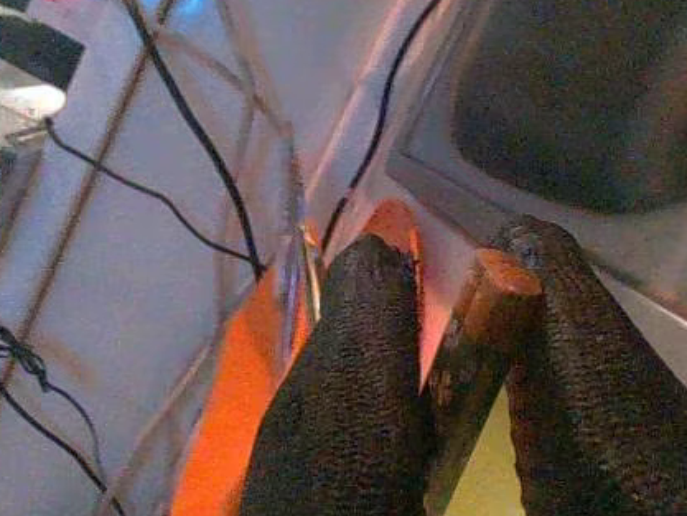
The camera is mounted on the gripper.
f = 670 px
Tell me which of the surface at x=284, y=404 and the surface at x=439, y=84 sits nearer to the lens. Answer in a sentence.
Of the surface at x=284, y=404 and the surface at x=439, y=84, the lower depth value goes to the surface at x=284, y=404.
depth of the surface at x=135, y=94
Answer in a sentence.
Judging by eye, the surface at x=135, y=94 is 0.500 metres from the camera.
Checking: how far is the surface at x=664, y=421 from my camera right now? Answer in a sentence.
From where the picture was taken, the surface at x=664, y=421 is about 0.062 metres away.
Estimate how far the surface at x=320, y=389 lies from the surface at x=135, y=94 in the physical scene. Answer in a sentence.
The surface at x=135, y=94 and the surface at x=320, y=389 sit about 0.478 metres from each other.
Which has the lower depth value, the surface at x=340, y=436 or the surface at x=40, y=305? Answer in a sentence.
Of the surface at x=340, y=436 and the surface at x=40, y=305, the one in front from the camera's view is the surface at x=340, y=436.
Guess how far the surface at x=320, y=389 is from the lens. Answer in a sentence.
From the viewpoint of this photo, the surface at x=320, y=389 is 0.068 metres away.
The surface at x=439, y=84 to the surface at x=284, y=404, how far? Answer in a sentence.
A straight line from the surface at x=439, y=84 to the surface at x=284, y=404 would be 0.416 metres long.
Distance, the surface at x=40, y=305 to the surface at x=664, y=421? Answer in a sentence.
The segment joining the surface at x=40, y=305 and the surface at x=664, y=421 has a length of 0.555 metres.
